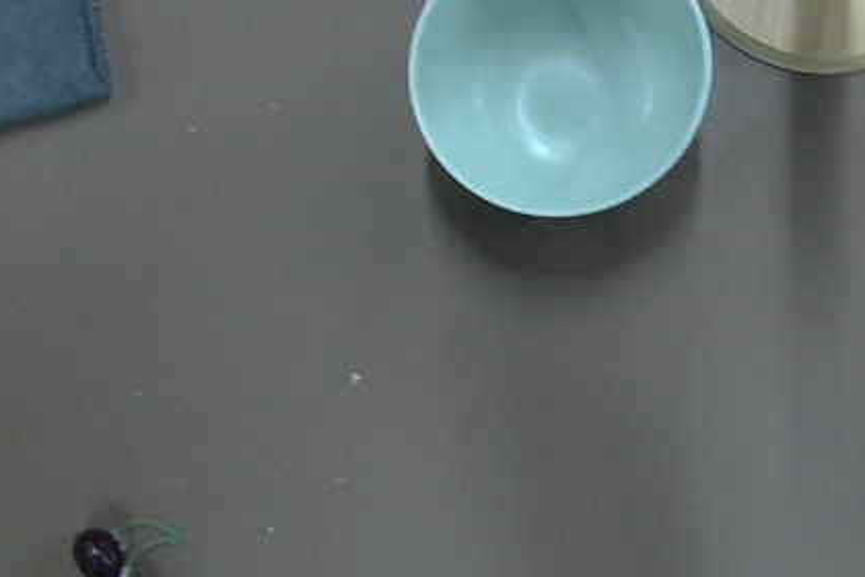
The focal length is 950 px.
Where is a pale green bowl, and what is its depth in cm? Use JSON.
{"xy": [561, 44], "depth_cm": 47.1}
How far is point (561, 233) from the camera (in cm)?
46.8
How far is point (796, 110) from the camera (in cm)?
46.2
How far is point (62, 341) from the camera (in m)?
0.49
